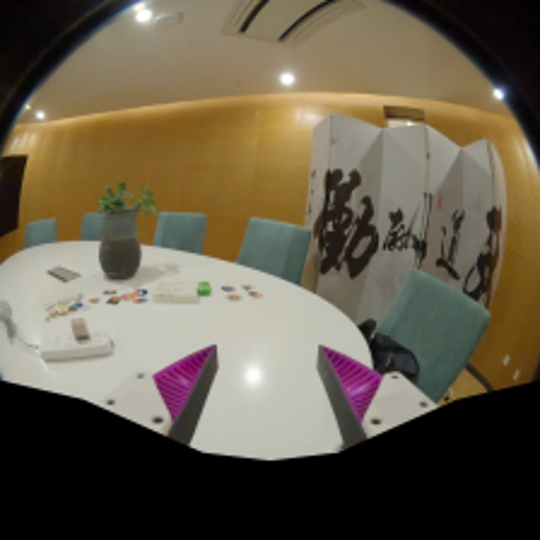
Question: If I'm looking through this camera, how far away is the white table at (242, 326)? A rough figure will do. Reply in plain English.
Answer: Roughly 0.55 m from the viewpoint.

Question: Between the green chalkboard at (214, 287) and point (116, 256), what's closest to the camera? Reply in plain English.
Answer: I'd need a view that shows the green chalkboard, and this one doesn't.

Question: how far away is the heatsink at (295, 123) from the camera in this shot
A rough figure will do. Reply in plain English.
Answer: I don't see any heatsink in this image.

